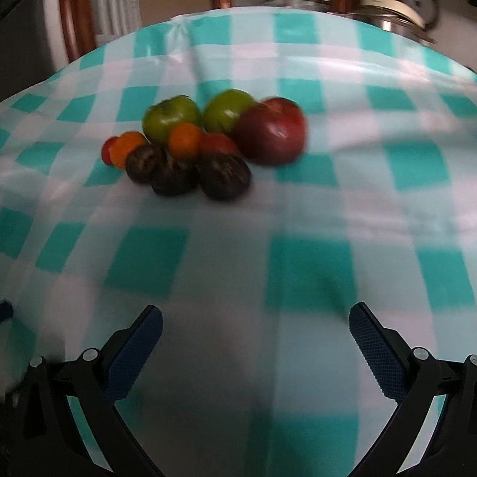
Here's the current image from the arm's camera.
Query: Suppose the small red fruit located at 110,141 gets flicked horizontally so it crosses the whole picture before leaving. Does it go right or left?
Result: right
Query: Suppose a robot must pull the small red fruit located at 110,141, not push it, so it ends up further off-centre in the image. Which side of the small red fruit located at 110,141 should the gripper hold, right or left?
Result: left
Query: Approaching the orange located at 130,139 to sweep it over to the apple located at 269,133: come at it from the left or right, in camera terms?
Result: left
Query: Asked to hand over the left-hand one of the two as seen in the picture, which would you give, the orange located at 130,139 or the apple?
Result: the orange
